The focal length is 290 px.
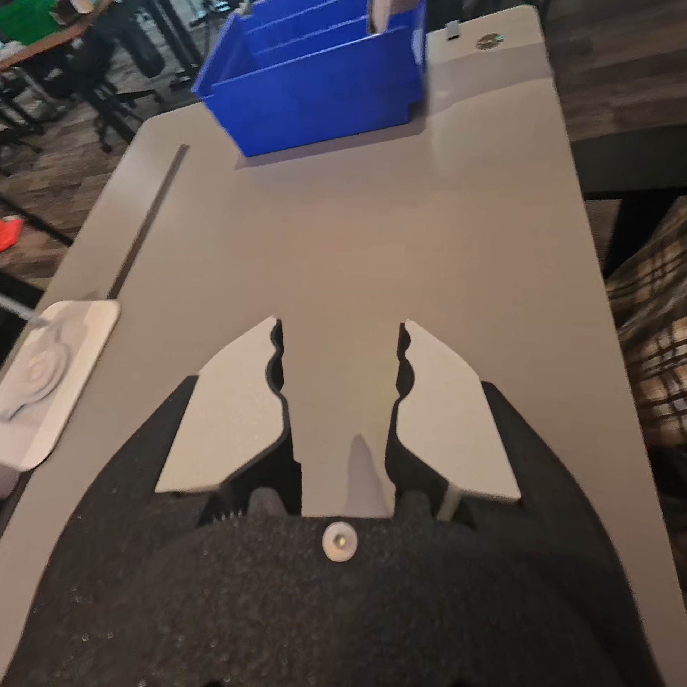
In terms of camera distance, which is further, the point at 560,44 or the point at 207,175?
the point at 560,44

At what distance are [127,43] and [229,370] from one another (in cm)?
359.9

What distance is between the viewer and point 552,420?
0.214 metres

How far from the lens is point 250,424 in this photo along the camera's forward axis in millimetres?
75

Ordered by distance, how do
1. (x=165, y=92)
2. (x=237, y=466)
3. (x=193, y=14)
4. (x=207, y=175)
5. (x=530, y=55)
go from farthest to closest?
(x=193, y=14)
(x=165, y=92)
(x=207, y=175)
(x=530, y=55)
(x=237, y=466)

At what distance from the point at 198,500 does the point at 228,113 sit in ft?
1.663

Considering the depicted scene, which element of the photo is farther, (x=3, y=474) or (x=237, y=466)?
(x=3, y=474)

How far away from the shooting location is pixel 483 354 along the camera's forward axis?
0.246m

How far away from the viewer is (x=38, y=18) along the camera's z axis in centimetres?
142.6

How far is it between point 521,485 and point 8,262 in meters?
3.390

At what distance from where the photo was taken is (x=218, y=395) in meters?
0.083

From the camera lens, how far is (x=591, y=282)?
0.803ft

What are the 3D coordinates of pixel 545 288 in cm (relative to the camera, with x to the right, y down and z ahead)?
(17.8, -4.9, 25.4)

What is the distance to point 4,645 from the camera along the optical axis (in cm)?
26.3

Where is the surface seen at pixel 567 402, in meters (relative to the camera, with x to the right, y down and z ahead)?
(0.168, 0.044, 0.216)

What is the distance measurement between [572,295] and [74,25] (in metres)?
2.478

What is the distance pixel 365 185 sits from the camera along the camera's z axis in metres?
0.368
